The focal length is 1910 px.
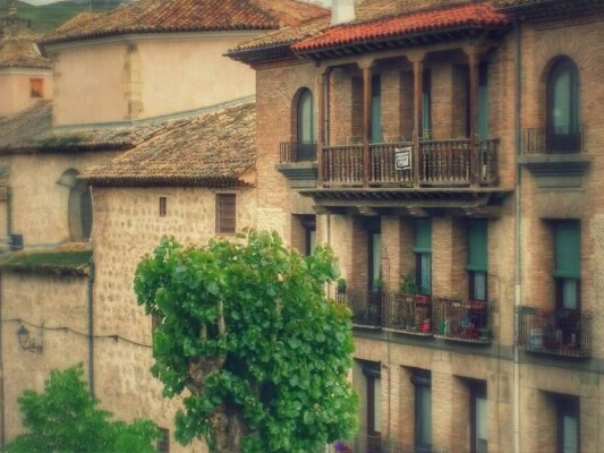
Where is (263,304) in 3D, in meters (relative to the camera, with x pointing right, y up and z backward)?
(-0.29, -0.58, -14.16)

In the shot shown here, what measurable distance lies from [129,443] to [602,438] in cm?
401

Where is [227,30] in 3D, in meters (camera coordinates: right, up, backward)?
(-0.60, 1.59, -15.37)

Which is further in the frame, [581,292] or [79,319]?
[79,319]

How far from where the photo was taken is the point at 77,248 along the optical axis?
16.0 meters

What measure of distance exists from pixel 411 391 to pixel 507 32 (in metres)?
2.80

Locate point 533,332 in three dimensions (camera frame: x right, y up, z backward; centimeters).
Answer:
(161, -74, -1324)

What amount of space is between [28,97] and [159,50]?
1.38m

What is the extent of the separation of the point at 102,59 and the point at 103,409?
2881mm

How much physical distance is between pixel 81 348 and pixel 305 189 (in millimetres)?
2548

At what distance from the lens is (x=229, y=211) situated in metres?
15.0

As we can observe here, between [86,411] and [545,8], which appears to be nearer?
[545,8]

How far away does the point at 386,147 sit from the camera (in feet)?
46.0

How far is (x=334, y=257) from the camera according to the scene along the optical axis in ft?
46.9

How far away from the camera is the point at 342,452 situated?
1453 cm

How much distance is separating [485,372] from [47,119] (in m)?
4.71

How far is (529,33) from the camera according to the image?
13.1 meters

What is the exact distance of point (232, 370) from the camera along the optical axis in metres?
14.2

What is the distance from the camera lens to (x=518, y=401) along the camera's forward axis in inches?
525

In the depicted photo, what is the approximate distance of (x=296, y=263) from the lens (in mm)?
14227

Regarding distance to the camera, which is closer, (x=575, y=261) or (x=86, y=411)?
(x=575, y=261)
